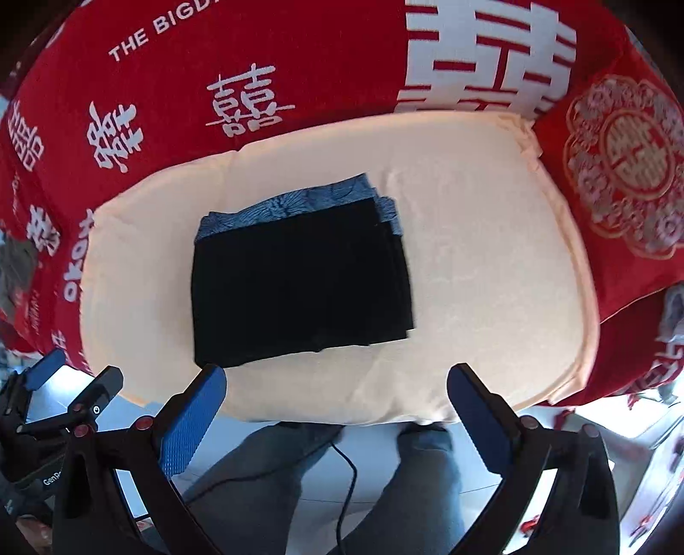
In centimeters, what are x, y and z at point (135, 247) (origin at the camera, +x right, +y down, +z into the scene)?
(-44.1, -9.6, 43.4)

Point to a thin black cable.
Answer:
(354, 477)

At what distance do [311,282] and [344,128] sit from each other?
0.302m

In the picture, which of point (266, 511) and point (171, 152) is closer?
point (266, 511)

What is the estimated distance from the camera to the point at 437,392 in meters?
0.319

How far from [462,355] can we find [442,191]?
0.235 metres

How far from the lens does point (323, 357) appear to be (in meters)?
0.341

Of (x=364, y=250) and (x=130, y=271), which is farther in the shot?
(x=130, y=271)

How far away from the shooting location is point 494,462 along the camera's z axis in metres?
0.061

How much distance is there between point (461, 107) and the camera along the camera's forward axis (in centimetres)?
36.2

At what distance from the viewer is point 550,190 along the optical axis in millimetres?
316

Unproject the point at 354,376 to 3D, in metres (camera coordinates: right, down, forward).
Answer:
(0.019, 0.111, 0.333)

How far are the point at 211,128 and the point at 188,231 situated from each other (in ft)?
0.696

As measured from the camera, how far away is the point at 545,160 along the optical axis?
33.5 cm

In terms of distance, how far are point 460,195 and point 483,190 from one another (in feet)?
0.143

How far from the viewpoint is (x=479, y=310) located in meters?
0.313

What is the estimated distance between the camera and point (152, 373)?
38.8 centimetres
